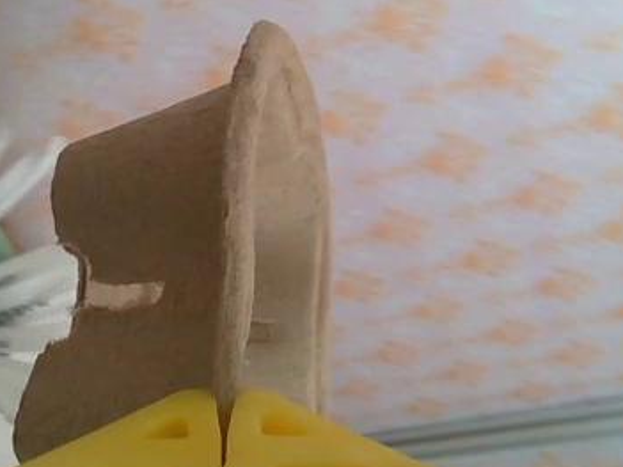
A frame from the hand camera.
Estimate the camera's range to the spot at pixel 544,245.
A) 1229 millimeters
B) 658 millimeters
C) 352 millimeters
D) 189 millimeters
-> B
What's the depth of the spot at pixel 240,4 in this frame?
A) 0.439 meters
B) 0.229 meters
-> A
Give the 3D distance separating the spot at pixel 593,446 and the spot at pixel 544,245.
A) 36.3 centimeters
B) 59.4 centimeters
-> A
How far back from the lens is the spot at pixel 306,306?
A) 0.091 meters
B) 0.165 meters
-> B
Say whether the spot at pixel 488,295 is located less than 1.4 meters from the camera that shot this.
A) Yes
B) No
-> A
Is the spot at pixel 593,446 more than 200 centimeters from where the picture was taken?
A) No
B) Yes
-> A
